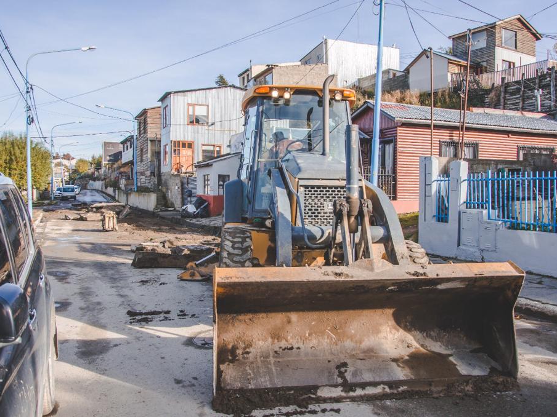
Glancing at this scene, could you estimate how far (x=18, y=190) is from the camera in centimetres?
403

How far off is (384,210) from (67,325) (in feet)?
13.7

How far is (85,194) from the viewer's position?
68.2 metres

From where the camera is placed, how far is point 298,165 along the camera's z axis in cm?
565

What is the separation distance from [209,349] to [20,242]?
2364mm

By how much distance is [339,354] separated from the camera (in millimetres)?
4169

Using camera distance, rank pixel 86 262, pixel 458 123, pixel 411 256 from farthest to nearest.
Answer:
pixel 458 123
pixel 86 262
pixel 411 256

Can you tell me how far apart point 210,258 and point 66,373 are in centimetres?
528

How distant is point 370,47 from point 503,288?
48311 mm

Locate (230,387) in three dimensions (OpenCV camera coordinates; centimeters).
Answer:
(-38, 141, 377)

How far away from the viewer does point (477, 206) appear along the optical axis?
10.5 m

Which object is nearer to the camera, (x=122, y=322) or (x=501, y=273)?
(x=501, y=273)

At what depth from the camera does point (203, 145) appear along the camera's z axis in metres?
37.2

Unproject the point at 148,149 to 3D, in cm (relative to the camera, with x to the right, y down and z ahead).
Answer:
(-1177, -532, 4338)

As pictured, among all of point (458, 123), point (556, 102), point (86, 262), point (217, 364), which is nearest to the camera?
point (217, 364)

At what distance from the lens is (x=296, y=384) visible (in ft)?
12.6

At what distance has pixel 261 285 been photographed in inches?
148

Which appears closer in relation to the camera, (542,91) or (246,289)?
(246,289)

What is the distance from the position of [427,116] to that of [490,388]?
1779 centimetres

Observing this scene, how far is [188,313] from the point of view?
6462 millimetres

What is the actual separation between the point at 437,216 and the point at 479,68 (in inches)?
1322

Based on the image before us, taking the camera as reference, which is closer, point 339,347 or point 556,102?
point 339,347

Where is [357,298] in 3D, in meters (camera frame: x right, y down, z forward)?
(0.68, 0.79, 4.15)
